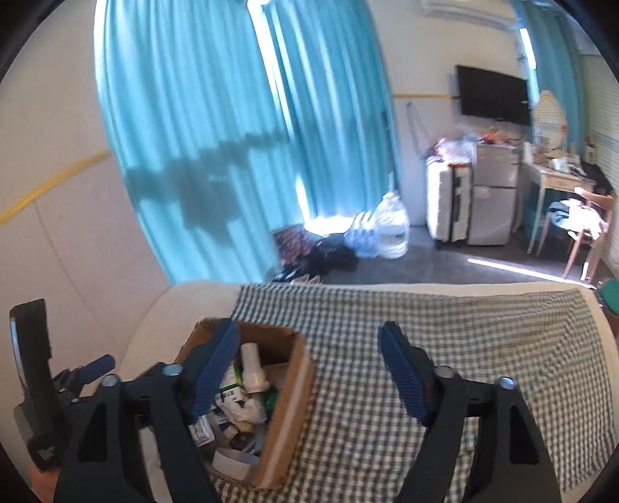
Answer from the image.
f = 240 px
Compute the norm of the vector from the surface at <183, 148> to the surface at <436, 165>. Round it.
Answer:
About 158 centimetres
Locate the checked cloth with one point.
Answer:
<464, 341>
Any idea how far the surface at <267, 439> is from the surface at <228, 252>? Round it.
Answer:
About 103 centimetres
